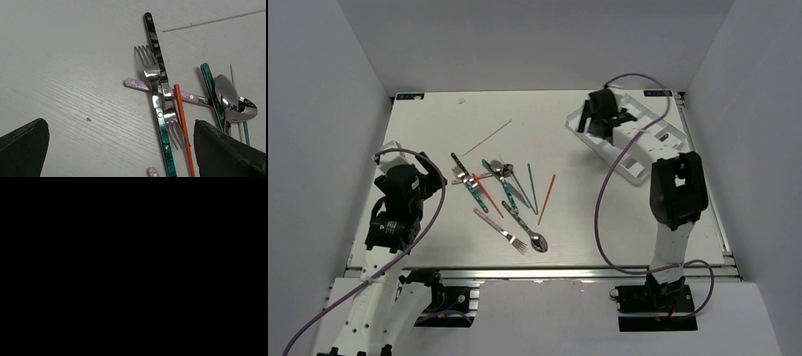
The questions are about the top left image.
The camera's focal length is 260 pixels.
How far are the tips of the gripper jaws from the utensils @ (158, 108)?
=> about 227 millimetres
